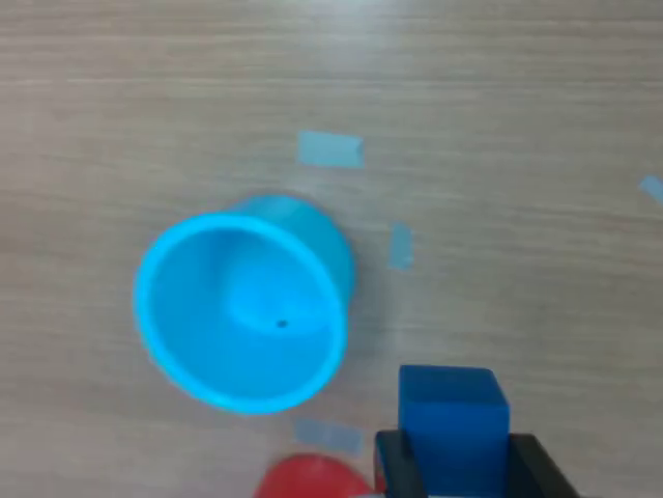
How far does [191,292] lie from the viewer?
333mm

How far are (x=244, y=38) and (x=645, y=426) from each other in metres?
0.29

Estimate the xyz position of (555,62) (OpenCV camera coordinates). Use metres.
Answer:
(0.102, -0.085, 0.290)

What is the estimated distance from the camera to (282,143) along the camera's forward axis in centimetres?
33.0

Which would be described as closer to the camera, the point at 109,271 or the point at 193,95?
the point at 193,95

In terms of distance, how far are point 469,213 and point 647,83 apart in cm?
9.7

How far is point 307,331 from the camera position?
0.35m

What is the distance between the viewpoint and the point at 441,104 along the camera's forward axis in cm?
30.7

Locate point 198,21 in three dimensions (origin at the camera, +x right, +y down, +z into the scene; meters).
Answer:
(-0.066, -0.115, 0.318)

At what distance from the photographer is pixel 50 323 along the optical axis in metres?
0.40

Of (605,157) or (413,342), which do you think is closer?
(605,157)

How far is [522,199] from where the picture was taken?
314 millimetres

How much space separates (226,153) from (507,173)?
0.14m

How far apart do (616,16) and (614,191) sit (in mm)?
79

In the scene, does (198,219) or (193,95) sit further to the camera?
(193,95)

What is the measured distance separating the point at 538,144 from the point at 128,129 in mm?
213

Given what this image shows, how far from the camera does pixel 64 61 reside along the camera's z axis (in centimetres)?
34.1

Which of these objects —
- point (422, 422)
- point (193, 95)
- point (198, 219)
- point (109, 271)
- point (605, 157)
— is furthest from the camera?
point (109, 271)

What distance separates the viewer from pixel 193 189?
350 mm

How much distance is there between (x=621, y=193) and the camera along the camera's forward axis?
30.3 cm

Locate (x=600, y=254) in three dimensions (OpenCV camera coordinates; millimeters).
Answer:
(133, 2, 315)

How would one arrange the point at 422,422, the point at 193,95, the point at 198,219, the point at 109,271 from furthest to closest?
the point at 109,271
the point at 193,95
the point at 198,219
the point at 422,422

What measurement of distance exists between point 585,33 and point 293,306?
0.20 metres
